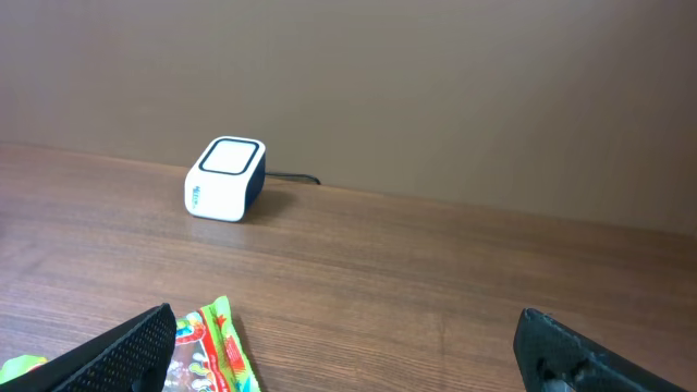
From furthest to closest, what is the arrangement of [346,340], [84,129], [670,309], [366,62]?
[84,129], [366,62], [670,309], [346,340]

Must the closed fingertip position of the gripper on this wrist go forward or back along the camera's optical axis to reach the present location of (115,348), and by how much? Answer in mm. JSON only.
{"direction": "back", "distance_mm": 24}

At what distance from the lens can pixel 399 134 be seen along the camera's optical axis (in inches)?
22.88

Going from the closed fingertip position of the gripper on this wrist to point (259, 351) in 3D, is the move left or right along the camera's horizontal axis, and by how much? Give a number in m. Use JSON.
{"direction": "left", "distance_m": 0.075}

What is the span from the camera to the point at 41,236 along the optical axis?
434mm

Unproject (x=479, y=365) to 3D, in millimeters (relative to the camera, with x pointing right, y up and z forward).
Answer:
(121, -154, 317)

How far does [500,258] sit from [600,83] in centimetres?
29.3

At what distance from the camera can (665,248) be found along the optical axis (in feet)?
1.753

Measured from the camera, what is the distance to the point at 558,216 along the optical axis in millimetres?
598

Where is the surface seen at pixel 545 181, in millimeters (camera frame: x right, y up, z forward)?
(328, 22, 576)

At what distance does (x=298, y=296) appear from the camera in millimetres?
377

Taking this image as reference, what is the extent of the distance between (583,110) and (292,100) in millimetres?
447

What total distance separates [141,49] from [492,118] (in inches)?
23.09

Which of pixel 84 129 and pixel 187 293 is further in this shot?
pixel 84 129

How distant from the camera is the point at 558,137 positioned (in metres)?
0.543

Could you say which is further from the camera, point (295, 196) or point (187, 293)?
point (295, 196)

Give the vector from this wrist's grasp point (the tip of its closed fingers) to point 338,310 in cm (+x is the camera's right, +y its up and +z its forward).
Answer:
(-0.7, -8.5, 26.9)

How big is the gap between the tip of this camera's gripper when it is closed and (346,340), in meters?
0.255

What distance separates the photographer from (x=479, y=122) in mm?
552

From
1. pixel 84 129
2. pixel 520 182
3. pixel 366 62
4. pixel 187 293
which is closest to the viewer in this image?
pixel 187 293

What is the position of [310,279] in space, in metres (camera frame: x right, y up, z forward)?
(-0.039, -0.097, 0.405)

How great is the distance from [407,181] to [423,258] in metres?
0.187

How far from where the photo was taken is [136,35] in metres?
0.577

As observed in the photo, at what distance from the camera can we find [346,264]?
437mm

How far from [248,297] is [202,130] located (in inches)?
14.96

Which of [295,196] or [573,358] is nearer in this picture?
[573,358]

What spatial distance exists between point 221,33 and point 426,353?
537mm
